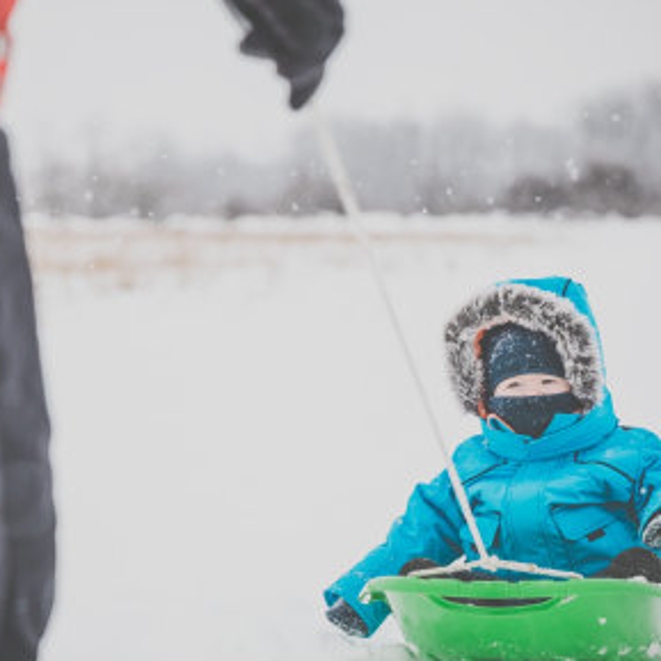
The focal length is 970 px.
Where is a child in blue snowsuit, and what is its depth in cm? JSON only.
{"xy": [536, 456], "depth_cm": 137.8}
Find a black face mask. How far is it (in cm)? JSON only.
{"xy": [531, 410], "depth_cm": 140.1}
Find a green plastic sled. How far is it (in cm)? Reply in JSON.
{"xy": [538, 618], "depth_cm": 108.8}
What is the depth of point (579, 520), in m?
1.295
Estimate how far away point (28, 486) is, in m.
0.725
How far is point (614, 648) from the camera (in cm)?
111.1
